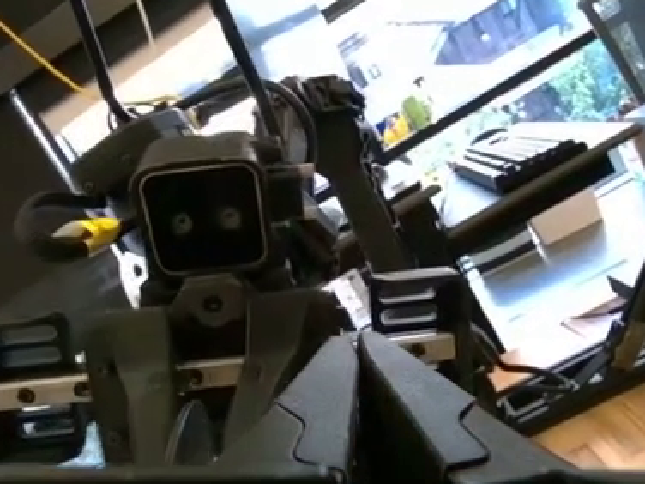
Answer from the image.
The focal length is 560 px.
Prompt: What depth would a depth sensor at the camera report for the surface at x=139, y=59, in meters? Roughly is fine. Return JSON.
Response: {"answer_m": 3.0}

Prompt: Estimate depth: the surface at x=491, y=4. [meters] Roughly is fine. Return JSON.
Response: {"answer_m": 3.1}

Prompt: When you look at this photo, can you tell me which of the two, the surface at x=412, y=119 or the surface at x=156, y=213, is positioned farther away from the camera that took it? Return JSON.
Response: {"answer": "surface at x=412, y=119"}

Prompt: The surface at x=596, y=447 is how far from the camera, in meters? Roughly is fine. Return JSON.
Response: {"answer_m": 0.5}

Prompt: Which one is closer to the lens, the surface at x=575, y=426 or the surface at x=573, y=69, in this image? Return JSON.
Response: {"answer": "surface at x=575, y=426"}

